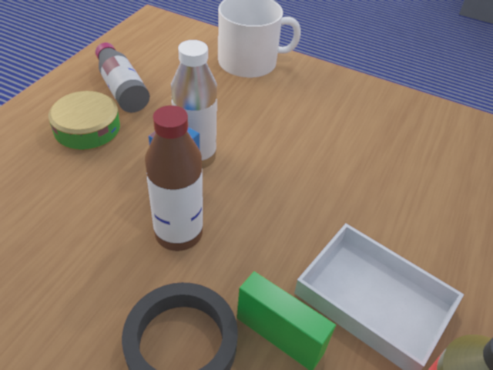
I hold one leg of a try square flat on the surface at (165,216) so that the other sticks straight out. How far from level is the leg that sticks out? 0°
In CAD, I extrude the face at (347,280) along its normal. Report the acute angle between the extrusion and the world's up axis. 0°
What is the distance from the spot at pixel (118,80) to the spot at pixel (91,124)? 89 millimetres
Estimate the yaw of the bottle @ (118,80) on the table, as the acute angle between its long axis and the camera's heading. 32°
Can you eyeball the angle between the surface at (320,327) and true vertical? 90°
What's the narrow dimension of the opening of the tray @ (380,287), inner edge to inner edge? 87 millimetres
